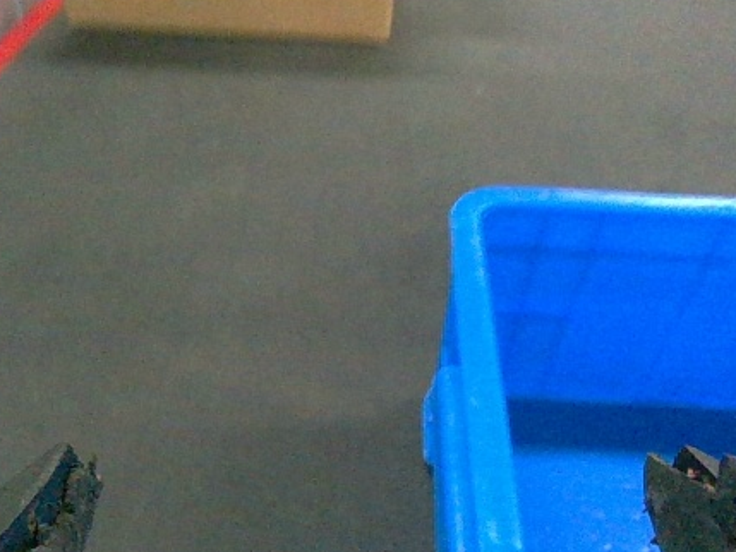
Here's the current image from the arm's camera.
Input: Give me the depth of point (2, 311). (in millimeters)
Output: 540 mm.
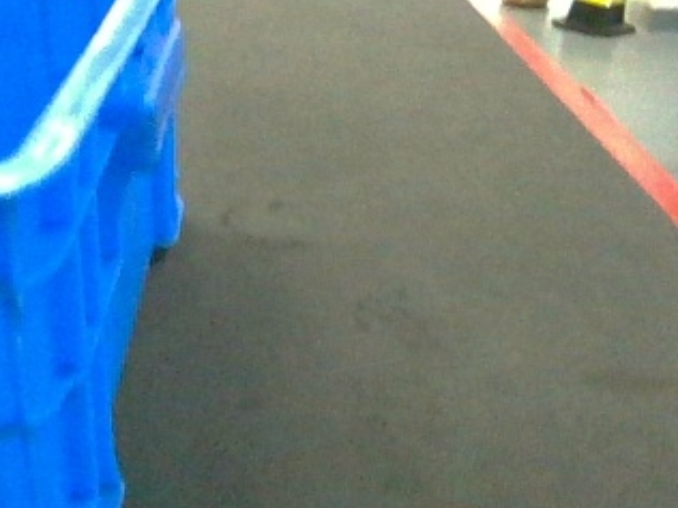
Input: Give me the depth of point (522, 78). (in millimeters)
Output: 886 mm.
